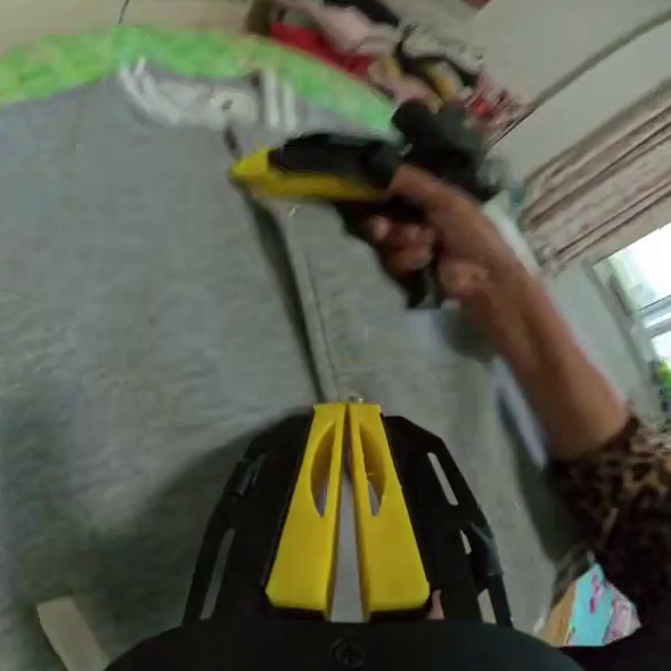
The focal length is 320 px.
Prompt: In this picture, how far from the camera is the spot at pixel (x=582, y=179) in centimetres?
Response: 145 cm.

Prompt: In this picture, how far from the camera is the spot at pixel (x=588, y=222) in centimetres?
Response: 159 cm.

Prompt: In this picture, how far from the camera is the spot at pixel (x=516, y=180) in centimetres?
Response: 179 cm.

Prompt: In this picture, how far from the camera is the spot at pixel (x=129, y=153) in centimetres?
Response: 19 cm.

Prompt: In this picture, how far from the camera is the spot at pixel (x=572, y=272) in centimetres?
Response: 195 cm.

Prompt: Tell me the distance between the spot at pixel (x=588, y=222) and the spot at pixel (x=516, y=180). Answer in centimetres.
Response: 52 cm.

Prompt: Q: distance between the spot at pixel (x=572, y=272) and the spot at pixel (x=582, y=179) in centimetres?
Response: 73 cm.

